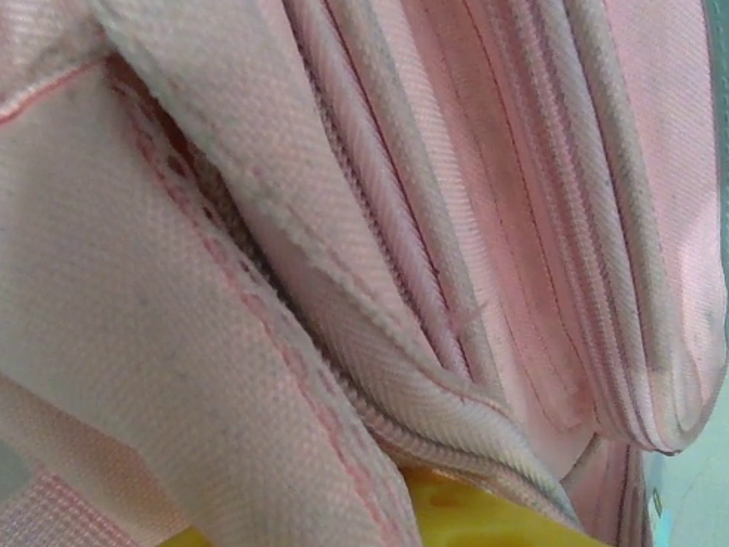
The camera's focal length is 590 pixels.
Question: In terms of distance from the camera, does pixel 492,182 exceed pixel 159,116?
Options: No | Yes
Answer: Yes

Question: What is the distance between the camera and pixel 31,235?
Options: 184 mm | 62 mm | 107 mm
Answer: 62 mm

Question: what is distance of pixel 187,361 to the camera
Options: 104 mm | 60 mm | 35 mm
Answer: 60 mm

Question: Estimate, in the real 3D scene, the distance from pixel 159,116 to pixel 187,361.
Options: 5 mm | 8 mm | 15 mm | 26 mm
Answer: 26 mm

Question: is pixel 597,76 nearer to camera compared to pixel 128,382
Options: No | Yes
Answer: No

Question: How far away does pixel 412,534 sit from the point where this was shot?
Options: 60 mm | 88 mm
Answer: 60 mm

